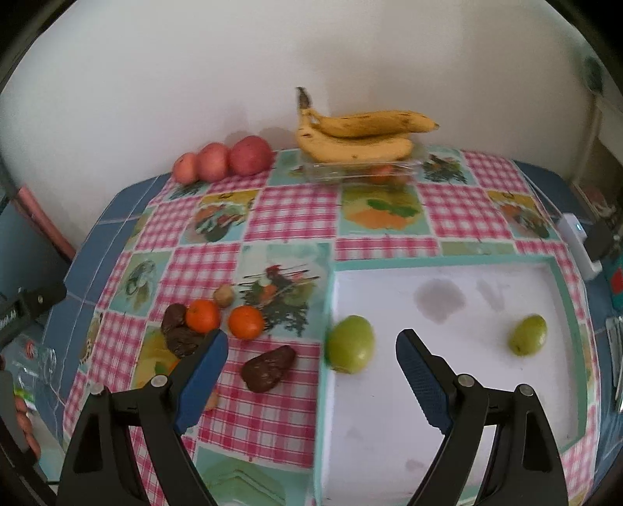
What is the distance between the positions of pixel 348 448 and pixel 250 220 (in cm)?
30.6

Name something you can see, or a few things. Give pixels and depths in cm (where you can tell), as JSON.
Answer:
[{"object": "checked tablecloth", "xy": [292, 212], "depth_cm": 32.5}, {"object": "clear tray", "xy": [362, 169]}]

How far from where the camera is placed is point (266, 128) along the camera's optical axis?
423 mm

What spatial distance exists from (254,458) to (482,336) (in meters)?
0.251

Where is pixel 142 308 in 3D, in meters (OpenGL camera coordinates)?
(-0.246, -0.060, -0.283)

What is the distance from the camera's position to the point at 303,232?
0.300 metres

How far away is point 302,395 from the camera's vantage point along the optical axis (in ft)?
0.648

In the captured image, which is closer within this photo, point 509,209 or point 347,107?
point 509,209

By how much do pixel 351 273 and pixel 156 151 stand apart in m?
0.583

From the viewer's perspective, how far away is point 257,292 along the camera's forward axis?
0.879 ft

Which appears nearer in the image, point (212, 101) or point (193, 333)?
point (193, 333)

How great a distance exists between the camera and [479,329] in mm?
192

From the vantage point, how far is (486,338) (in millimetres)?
185

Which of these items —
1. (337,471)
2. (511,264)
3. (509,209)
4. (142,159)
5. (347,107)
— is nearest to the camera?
(337,471)

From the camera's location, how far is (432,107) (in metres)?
0.328

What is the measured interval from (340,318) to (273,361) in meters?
0.077

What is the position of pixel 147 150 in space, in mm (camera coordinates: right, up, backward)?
(-432, 310, -468)

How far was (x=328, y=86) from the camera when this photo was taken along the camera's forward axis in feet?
1.112
